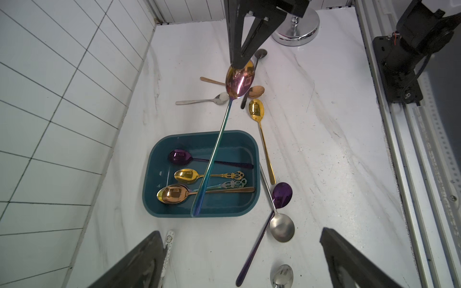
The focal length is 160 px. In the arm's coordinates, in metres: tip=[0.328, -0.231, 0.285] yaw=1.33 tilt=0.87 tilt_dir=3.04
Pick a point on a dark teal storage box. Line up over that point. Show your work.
Dark teal storage box: pixel (149, 179)
Spot straight below the gripper: (259, 220)
Offset right in the picture ≈ -0.226 m
Offset up in the picture ≈ 0.076 m
Picture right, in the arm's axes = (cos(yaw), sin(yaw)) = (cos(1.33), sin(1.33)) = (0.238, 0.971)
Picture up, in the arm's axes = (-sin(yaw), cos(yaw)) = (-0.971, 0.238)
Move = offset right × picture right + offset up × picture up = -0.226 × (0.238, 0.971) + 0.076 × (-0.971, 0.238) = (-0.128, -0.201) m
Target = tip + move = (0.328, -0.231) + (-0.128, -0.201) = (0.200, -0.432) m
Distance to move = √((-0.128)² + (-0.201)²) = 0.238 m
Already lined up (within 0.02 m)? 0.238 ≥ 0.02, so no
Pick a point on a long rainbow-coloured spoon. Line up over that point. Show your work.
Long rainbow-coloured spoon: pixel (239, 79)
Spot straight below the gripper: (259, 220)
Offset right in the picture ≈ -0.004 m
Offset up in the picture ≈ 0.148 m
Picture right, in the arm's axes = (cos(yaw), sin(yaw)) = (cos(1.33), sin(1.33)) = (0.238, 0.971)
Picture up, in the arm's axes = (-sin(yaw), cos(yaw)) = (-0.971, 0.238)
Move = offset right × picture right + offset up × picture up = -0.004 × (0.238, 0.971) + 0.148 × (-0.971, 0.238) = (-0.145, 0.031) m
Target = tip + move = (0.328, -0.231) + (-0.145, 0.031) = (0.183, -0.200) m
Distance to move = √((-0.145)² + 0.031²) = 0.148 m
Already lined up (within 0.02 m)? 0.148 ≥ 0.02, so no
